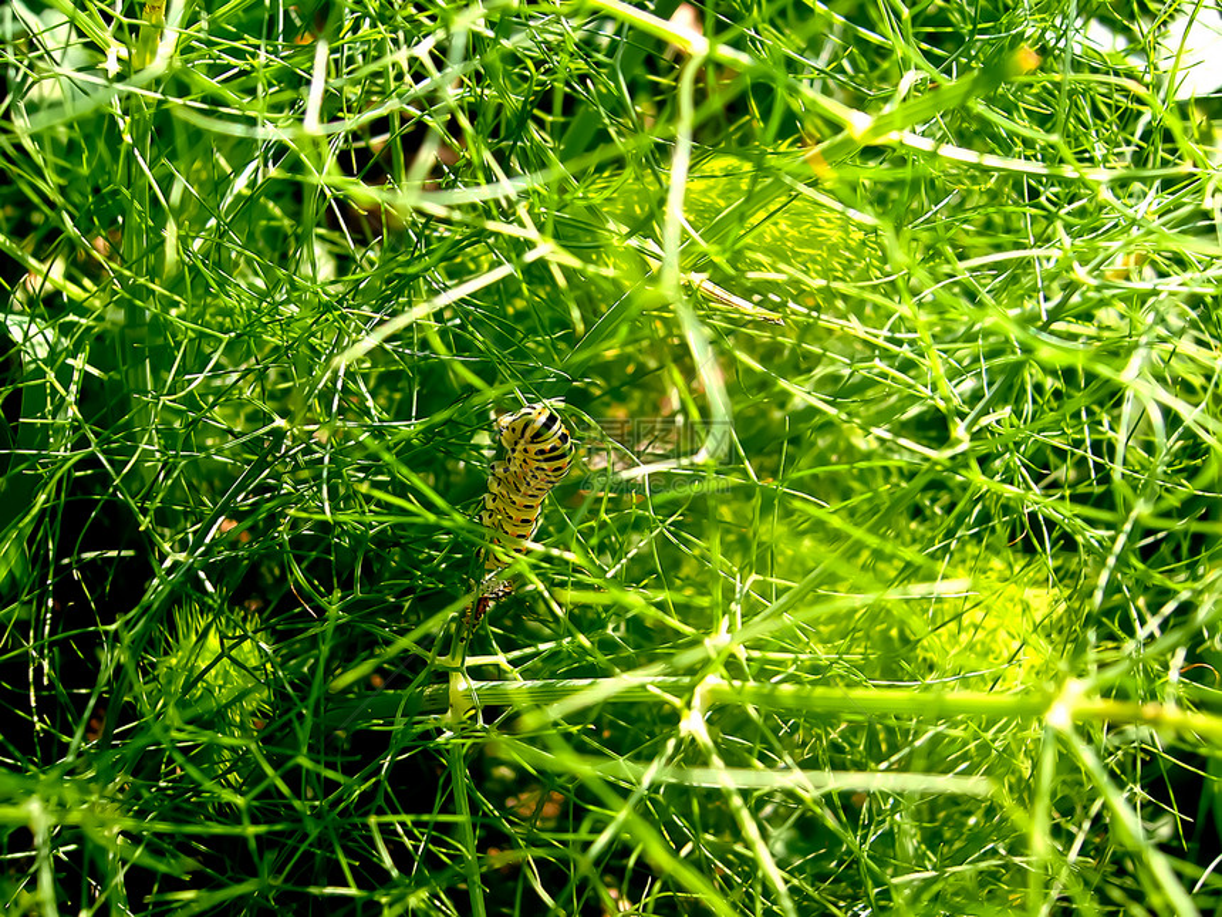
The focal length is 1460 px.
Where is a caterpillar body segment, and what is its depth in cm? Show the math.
Location: (519, 489)
Edges: (473, 626), (544, 407)
Size in pixels = √((544 - 473)² + (626 - 407)²) = 230 px
True size ≈ 3.3 cm
Depth = focal length × true size / size in pixels = 1460 × 3.3 / 230 = 20.9 cm
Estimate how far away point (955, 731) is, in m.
0.246
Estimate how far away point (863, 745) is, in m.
0.266
